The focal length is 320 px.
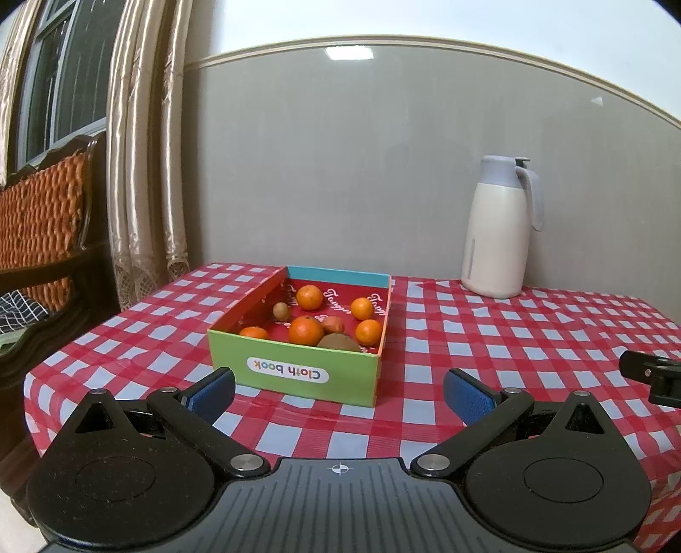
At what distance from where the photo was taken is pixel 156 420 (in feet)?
0.263

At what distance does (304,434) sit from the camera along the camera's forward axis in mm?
241

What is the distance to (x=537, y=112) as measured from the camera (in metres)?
0.518

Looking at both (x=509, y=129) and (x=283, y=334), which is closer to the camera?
(x=283, y=334)

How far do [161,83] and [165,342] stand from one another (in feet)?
2.133

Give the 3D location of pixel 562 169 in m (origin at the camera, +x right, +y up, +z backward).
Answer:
(0.497, 0.278, -0.547)

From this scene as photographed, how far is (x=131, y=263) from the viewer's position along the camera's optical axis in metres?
0.648

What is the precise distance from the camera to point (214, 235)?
757 millimetres

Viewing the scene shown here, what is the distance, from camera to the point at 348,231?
69.3cm

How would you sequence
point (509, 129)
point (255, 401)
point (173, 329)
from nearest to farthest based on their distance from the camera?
point (255, 401) < point (173, 329) < point (509, 129)

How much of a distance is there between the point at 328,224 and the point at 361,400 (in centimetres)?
49.2

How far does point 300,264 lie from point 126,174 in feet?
1.584

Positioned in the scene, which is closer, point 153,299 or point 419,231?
point 153,299

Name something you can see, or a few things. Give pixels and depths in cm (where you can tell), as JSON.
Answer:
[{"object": "brown kiwi", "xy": [339, 343]}, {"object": "red checked tablecloth", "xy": [490, 340], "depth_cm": 39.8}, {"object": "shallow cardboard box", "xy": [298, 374], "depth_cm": 27.6}, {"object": "small tan fruit", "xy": [281, 311], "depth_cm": 42.1}]

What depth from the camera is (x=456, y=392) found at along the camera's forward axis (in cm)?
12.6

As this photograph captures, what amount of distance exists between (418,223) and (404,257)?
82mm

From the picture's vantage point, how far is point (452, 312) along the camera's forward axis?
19.10 inches

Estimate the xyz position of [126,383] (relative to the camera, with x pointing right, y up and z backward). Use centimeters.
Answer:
(-22.6, -9.5, -27.2)
